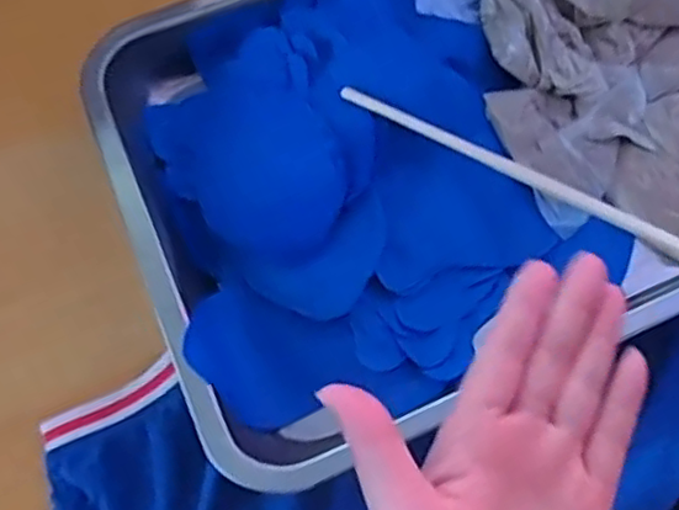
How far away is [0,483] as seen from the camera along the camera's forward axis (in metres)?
0.407

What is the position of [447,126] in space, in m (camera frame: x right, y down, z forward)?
(0.056, -0.066, 0.387)

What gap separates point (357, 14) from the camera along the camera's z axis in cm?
43.0

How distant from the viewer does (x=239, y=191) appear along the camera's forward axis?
16.15 inches

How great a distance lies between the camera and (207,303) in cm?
38.4

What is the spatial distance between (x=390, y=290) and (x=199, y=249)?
100mm

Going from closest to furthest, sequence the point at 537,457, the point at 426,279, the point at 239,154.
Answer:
the point at 537,457 → the point at 426,279 → the point at 239,154

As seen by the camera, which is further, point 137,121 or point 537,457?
point 137,121

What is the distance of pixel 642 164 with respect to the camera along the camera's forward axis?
384mm

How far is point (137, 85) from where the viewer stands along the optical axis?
44.7 cm

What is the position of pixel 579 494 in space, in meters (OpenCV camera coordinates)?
(0.087, 0.088, 0.265)

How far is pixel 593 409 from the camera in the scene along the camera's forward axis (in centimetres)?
27.4

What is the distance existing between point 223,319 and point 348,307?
6.0cm

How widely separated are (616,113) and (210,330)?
0.772ft

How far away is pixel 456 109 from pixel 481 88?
0.091 feet

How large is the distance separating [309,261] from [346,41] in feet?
0.427

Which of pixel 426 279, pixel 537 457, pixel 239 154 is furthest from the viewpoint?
pixel 239 154

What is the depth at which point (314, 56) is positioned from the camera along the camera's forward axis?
42.5cm

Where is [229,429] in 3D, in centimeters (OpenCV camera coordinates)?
(-4.5, 7.6, 34.6)

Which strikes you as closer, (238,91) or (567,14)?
(567,14)

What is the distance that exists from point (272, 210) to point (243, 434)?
0.113 m

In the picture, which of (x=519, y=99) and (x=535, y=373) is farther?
(x=519, y=99)

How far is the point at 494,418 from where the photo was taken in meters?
0.266
